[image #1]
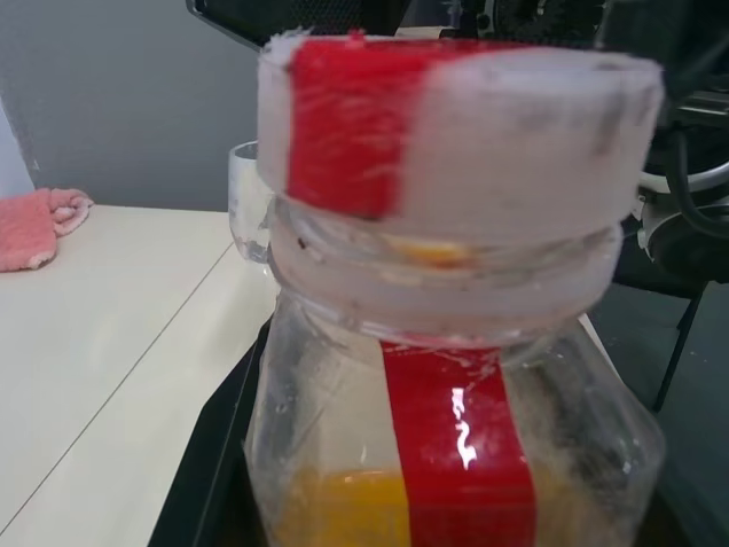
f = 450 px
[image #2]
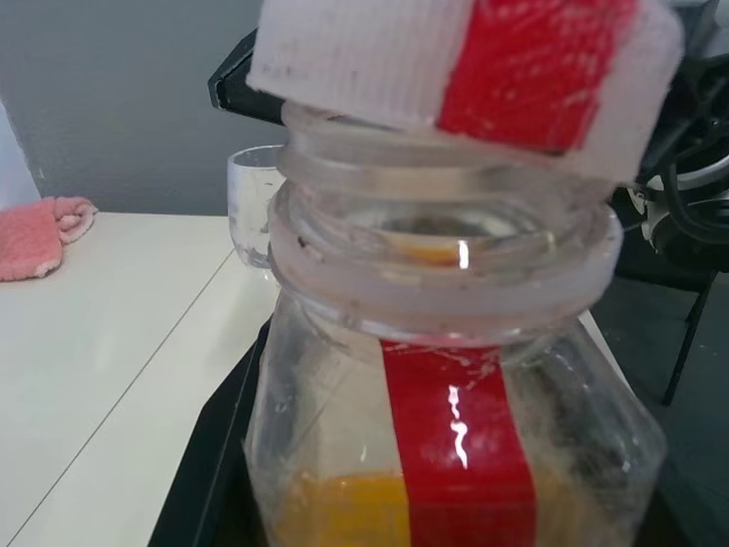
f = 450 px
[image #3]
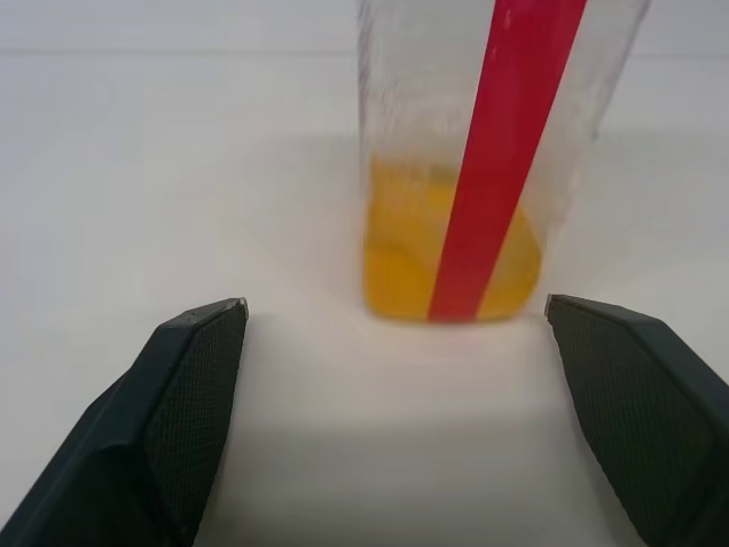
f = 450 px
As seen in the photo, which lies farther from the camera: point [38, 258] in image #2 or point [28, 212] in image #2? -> Checking point [38, 258] in image #2 against point [28, 212] in image #2, the farther from the camera turns out to be point [28, 212] in image #2.
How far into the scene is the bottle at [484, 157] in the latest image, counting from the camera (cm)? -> The depth at the bottle at [484, 157] in the latest image is 7.5 centimetres.
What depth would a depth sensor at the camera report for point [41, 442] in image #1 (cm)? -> The photo places point [41, 442] in image #1 at a depth of 29.6 centimetres.
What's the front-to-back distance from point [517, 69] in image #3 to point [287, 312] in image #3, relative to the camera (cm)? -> Along the viewing axis, point [287, 312] in image #3 lies beyond point [517, 69] in image #3 by 4.0 centimetres.
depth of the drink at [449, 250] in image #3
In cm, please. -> By my estimate, the drink at [449, 250] in image #3 is 8.8 centimetres from the camera.
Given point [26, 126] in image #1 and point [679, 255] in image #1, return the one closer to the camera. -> Depth-wise, of point [26, 126] in image #1 and point [679, 255] in image #1, the nearer is point [679, 255] in image #1.
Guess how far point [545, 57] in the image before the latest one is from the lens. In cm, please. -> The camera is separated from point [545, 57] in the image before the latest one by 8.1 centimetres.
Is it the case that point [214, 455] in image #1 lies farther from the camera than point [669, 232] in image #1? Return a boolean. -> False
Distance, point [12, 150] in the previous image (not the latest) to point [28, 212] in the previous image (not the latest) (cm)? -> The distance from point [12, 150] in the previous image (not the latest) to point [28, 212] in the previous image (not the latest) is 16.5 centimetres.
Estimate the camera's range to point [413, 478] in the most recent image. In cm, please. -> Along the camera's viewing axis, point [413, 478] in the most recent image is 8.4 centimetres out.
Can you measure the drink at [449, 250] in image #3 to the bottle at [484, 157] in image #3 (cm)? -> Going straight from the drink at [449, 250] in image #3 to the bottle at [484, 157] in image #3 covers 2.0 centimetres.
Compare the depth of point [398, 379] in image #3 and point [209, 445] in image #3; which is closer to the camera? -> When point [398, 379] in image #3 and point [209, 445] in image #3 are compared by distance to the camera, the closer is point [209, 445] in image #3.
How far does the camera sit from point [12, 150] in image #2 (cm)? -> The distance from the camera to point [12, 150] in image #2 is 68.2 centimetres.
